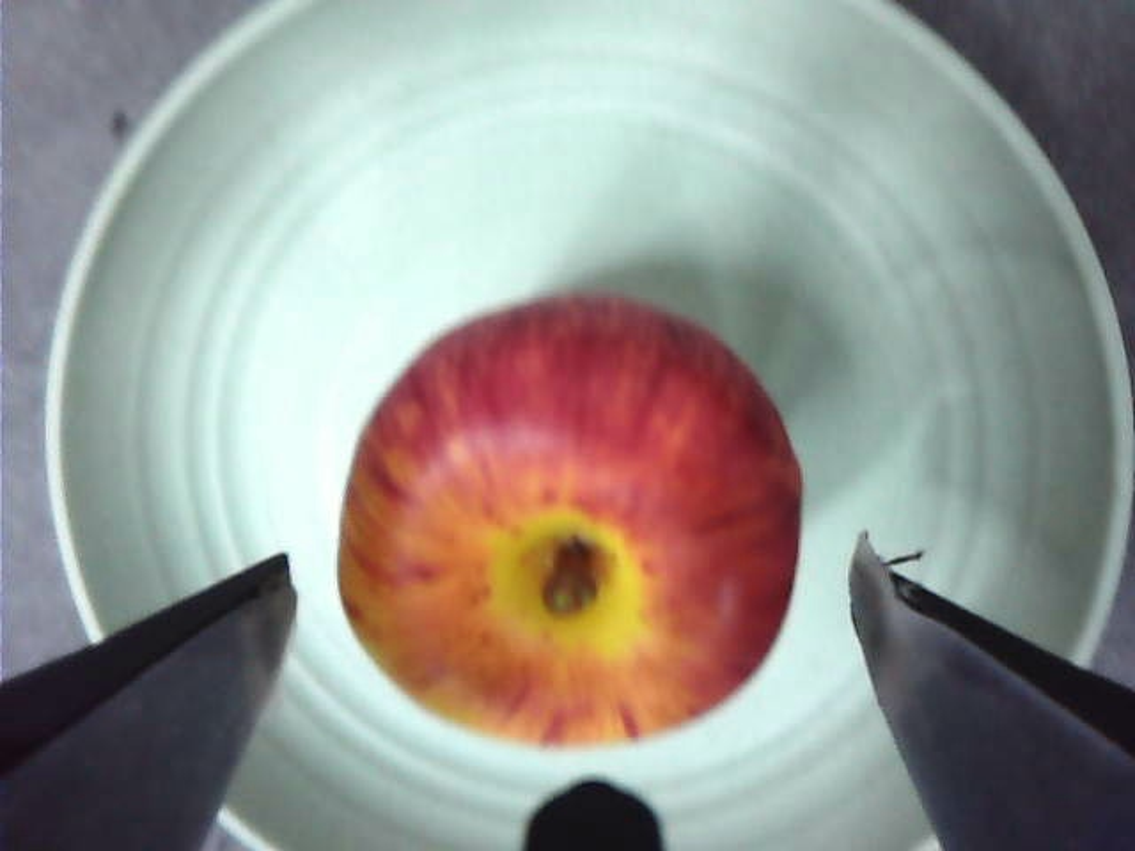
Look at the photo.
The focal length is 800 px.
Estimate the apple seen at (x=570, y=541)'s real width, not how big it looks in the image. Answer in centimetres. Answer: Around 6.1 cm, I'd say.
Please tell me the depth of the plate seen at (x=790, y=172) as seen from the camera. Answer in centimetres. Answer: 15.1 cm.
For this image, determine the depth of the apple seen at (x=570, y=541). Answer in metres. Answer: Its depth is about 0.108 m.
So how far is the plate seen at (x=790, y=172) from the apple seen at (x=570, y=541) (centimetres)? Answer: They're about 8.7 cm apart.
